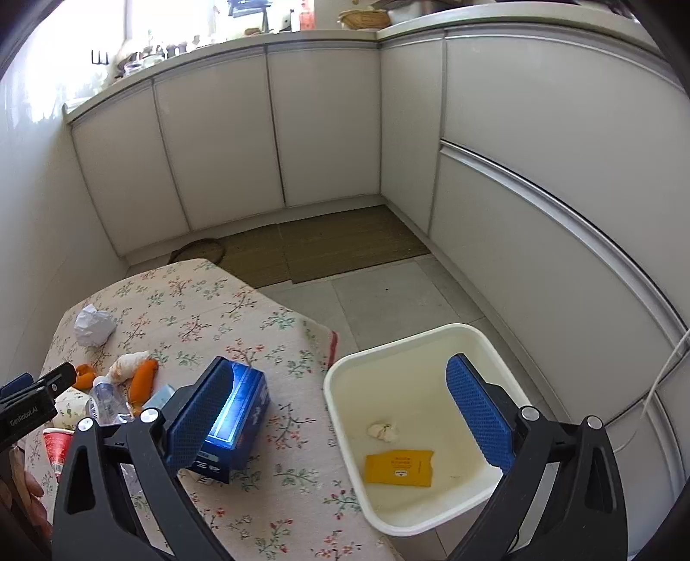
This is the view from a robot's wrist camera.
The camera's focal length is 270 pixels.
larger camera distance the spot at pixel [500, 403] or the spot at pixel [299, 69]	The spot at pixel [299, 69]
the spot at pixel [234, 185] z distance from camera	88.4cm
nearest pick (the spot at pixel [533, 273], the spot at pixel [248, 254])	The spot at pixel [533, 273]
the spot at pixel [418, 120] depth from viewpoint	65.3cm
the spot at pixel [359, 277] camera distance	82.3cm
true distance the spot at pixel [359, 277] to the spot at pixel [248, 254]	42.4cm
the spot at pixel [299, 69] distance from the spot at pixel [533, 273]	90.7cm
